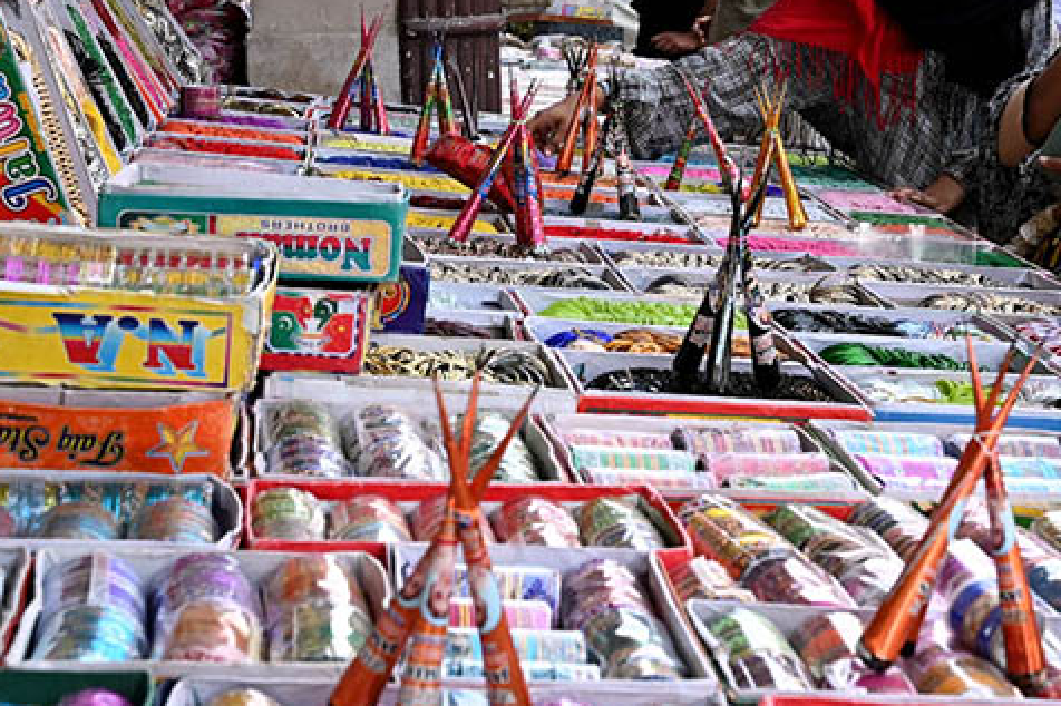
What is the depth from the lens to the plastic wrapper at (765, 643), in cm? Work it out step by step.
Opposite edges: (730, 607), (795, 690)
Physical size across the view ≈ 9.6 cm
Size in the image = √((795 - 730)² + (690 - 607)²) = 105 px
Focal length ≈ 1790 px
Depth = focal length · physical size / size in the image = 1790 · 9.6 / 105 = 163.7 cm
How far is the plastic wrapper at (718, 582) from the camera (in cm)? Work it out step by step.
Opposite edges: (675, 588), (750, 590)
Physical size across the view ≈ 7.5 cm
Size in the image = √((750 - 675)² + (590 - 588)²) = 75 px
Depth = focal length · physical size / size in the image = 1790 · 7.5 / 75 = 179.0 cm
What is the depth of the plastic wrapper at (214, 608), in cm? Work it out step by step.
Opposite edges: (208, 552), (208, 663)
Physical size across the view ≈ 9.9 cm
Size in the image = 663 - 552 = 111 px
Depth = focal length · physical size / size in the image = 1790 · 9.9 / 111 = 159.6 cm
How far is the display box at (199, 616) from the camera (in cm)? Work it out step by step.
Opposite edges: (28, 606), (377, 616)
Physical size across the view ≈ 32.7 cm
Size in the image = √((377 - 28)² + (616 - 606)²) = 349 px
Depth = focal length · physical size / size in the image = 1790 · 32.7 / 349 = 167.7 cm
